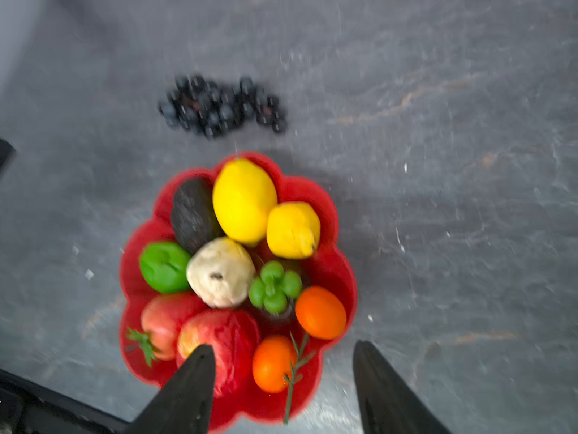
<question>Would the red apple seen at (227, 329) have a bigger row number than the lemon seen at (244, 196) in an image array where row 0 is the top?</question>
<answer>yes</answer>
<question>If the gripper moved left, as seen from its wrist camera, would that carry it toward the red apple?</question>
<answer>yes</answer>
